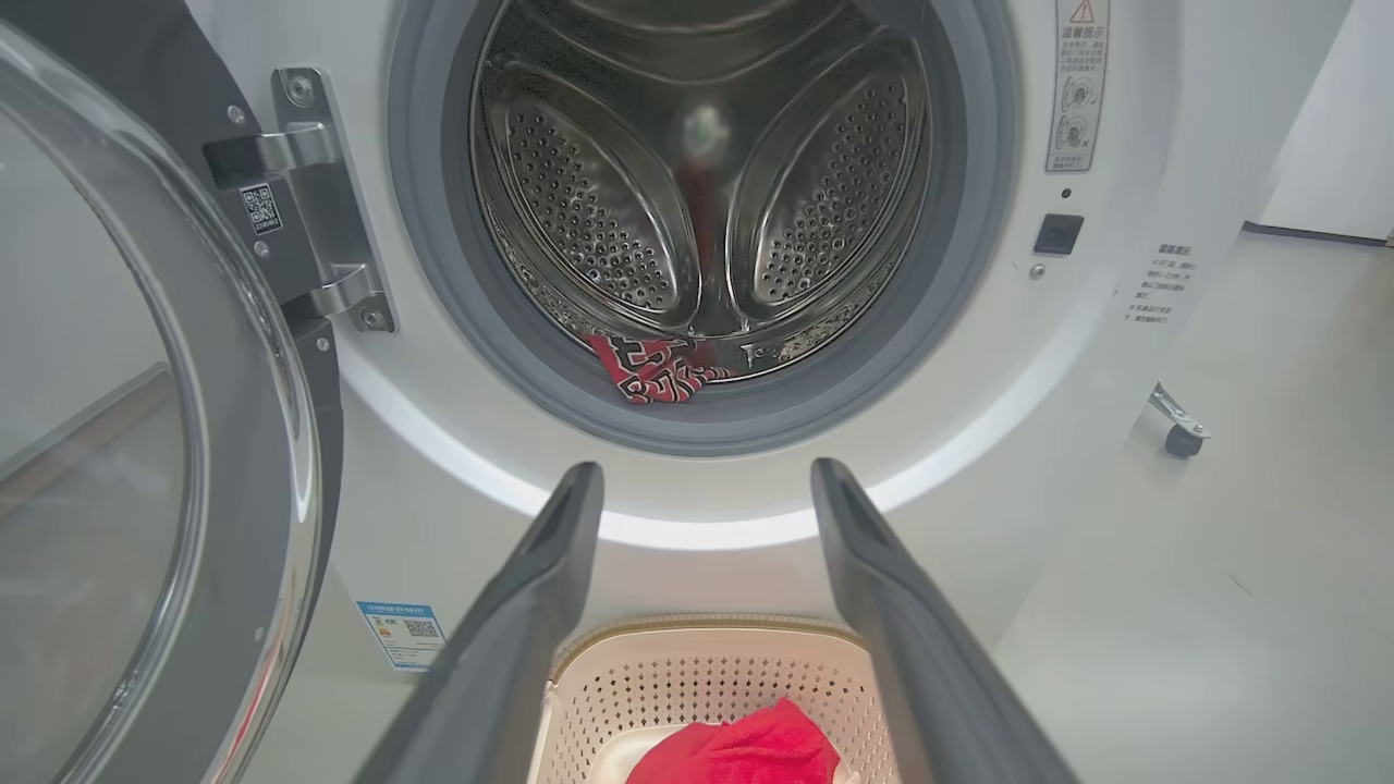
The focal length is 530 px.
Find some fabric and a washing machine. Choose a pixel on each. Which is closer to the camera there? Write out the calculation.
Fabric: pixel (656, 368), depth ≈ 36.4 cm
Washing machine: pixel (428, 230), depth ≈ 27.0 cm
Comparison: 27.0 < 36.4
Closer to the camera: washing machine
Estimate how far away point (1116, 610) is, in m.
0.590
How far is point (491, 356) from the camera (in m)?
0.307
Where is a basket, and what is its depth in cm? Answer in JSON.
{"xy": [660, 673], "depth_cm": 41.6}
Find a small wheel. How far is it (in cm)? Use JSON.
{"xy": [1183, 444], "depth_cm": 83.8}
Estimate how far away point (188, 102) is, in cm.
17.9
